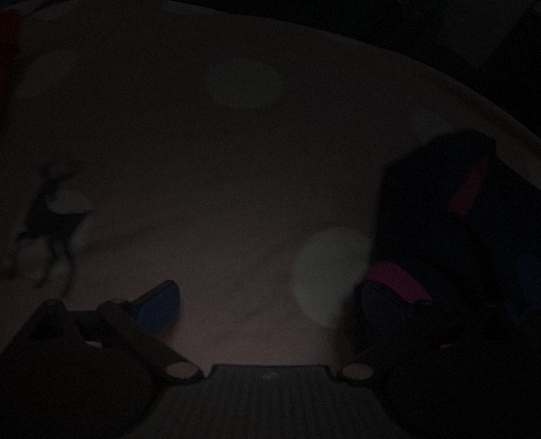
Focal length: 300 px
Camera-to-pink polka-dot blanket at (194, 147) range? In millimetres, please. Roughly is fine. The pink polka-dot blanket at (194, 147) sits about 209 mm away.
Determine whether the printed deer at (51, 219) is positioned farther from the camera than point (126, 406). yes
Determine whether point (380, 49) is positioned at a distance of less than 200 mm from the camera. no
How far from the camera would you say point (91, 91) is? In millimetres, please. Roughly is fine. It's roughly 209 mm from the lens.
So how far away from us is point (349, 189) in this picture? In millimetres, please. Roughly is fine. Roughly 224 mm from the viewpoint.
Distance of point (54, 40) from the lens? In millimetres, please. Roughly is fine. 224 mm from the camera.
